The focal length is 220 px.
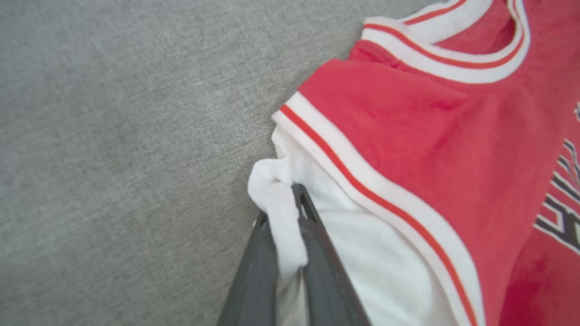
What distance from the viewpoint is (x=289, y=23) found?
0.397 ft

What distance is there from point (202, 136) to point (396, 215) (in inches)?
3.68

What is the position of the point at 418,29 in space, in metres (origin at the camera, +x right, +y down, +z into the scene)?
(0.076, -0.075, 0.128)

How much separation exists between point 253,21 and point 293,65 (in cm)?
3.3

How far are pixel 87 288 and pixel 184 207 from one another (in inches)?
1.87

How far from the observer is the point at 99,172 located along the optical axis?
0.306 feet

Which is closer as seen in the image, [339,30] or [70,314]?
[70,314]

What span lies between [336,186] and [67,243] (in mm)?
114

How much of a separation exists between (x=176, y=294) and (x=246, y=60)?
4.29 inches

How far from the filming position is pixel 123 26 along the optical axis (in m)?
0.11

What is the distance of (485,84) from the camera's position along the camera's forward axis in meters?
0.12

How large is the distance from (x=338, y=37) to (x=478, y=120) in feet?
0.29

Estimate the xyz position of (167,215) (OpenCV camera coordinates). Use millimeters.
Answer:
(-50, 24, 93)

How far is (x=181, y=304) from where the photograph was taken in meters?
0.09

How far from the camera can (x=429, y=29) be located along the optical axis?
5.07 inches

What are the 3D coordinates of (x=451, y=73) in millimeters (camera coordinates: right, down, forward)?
(93, -48, 123)

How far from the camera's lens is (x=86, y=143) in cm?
9.5

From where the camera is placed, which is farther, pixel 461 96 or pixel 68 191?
pixel 461 96

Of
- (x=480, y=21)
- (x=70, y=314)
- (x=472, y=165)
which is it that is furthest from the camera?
(x=480, y=21)

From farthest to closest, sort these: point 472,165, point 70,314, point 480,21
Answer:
1. point 480,21
2. point 472,165
3. point 70,314

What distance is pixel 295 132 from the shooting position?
4.06 inches

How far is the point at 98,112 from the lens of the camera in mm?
99

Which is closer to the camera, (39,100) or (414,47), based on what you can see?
(39,100)
